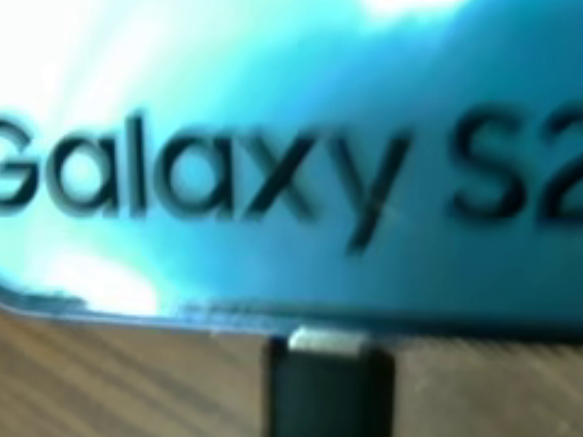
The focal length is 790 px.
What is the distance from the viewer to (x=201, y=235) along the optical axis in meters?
0.066

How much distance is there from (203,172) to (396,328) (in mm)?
20

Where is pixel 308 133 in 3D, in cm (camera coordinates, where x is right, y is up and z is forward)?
(0.1, 0.7, 6.2)

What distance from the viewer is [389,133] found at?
0.061 metres

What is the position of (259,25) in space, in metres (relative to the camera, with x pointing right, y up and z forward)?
(-0.002, 0.015, 0.062)

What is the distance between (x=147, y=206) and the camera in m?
0.067

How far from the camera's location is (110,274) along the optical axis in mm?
69

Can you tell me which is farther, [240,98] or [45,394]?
[45,394]

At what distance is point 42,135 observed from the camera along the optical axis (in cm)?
6.9

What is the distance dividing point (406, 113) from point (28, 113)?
0.107 ft

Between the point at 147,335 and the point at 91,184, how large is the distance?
0.208m

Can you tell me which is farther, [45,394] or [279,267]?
[45,394]

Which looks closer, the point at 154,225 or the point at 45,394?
the point at 154,225

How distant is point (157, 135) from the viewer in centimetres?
6.5

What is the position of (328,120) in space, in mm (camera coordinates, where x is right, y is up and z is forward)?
(3, 7, 62)

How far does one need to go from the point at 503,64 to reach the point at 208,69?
0.023m

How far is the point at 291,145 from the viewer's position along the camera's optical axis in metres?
0.062

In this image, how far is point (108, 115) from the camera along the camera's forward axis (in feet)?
0.218

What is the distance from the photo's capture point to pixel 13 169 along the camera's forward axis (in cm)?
7.0
